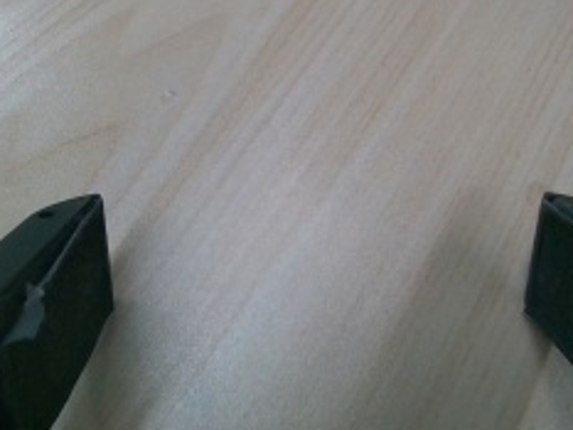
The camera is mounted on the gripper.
[request] I'd like the distance from the camera to pixel (30,269). Answer in centimeters. No need to be exact. Don't use digits.
[reply] Seven centimetres.
[request] Depth estimate for pixel (256,310), please. Answer in centimeters. No need to be exact. Don't use digits.
[reply] Eleven centimetres.
[request] I need to know if pixel (301,266) is closer than 19 centimetres to the camera.
[reply] Yes.
